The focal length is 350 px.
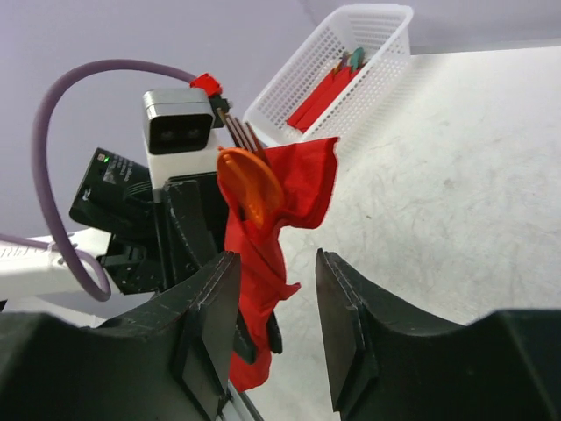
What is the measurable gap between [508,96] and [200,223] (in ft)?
1.707

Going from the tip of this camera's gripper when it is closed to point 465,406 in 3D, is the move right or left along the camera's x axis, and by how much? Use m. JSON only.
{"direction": "right", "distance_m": 0.023}

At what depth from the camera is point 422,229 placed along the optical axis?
494 millimetres

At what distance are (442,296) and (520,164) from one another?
0.666ft

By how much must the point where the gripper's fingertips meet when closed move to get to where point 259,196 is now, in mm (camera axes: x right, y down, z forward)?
(-6, -25, 11)

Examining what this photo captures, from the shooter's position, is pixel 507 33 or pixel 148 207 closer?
pixel 148 207

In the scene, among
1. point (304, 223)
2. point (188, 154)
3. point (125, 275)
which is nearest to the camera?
point (304, 223)

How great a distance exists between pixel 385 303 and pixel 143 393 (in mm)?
57

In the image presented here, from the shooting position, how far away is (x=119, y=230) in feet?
0.986

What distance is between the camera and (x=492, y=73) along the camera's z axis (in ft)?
1.806

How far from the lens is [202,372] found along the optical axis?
78 millimetres

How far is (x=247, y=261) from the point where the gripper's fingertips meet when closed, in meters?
0.029

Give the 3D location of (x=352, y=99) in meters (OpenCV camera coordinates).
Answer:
(0.140, -0.207, 0.650)

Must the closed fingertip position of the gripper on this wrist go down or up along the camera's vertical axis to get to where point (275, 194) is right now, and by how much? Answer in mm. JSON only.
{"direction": "up", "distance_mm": 25}

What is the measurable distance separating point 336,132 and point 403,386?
652 millimetres

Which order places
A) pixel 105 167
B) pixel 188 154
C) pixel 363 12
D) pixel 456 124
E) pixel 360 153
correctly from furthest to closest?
pixel 363 12, pixel 360 153, pixel 456 124, pixel 105 167, pixel 188 154

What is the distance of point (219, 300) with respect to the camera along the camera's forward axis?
0.317 feet

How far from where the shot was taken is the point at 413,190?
0.536 m

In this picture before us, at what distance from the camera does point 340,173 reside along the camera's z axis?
66.0 centimetres

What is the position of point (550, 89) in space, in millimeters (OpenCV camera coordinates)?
(377, -165, 473)

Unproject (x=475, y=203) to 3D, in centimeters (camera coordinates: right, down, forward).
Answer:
(26.6, -0.8, 46.3)

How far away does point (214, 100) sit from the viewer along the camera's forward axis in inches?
8.81

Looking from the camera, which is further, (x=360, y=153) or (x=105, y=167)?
(x=360, y=153)

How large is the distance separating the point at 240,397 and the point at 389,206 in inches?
15.30

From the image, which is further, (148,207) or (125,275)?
(125,275)

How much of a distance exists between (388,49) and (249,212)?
56.8cm

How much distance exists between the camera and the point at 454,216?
473 mm
